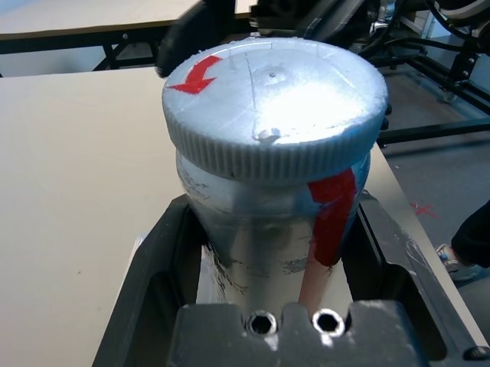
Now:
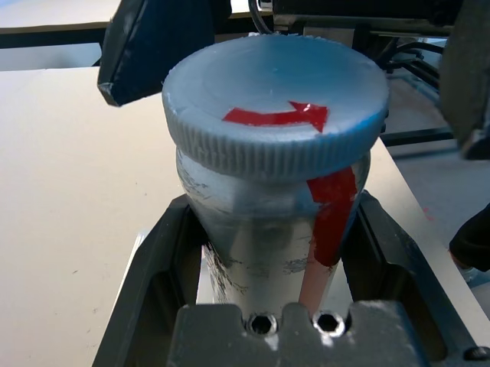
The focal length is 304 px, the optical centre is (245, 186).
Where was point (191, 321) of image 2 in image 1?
on the gripper
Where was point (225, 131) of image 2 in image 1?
moved
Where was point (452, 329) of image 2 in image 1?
on the gripper
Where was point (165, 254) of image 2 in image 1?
on the gripper
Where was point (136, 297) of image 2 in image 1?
on the gripper
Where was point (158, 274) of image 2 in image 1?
on the gripper
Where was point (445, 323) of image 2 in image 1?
on the gripper
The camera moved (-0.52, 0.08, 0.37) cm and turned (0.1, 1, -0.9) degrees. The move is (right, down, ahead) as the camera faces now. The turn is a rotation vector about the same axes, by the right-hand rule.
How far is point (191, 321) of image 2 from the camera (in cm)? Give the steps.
Same point in image 1: it moves with the camera, so can't triangulate
Depth by eye: about 6.6 cm
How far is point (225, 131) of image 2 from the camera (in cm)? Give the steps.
Same point in image 1: it moved, so can't triangulate
Depth by eye: about 6.9 cm
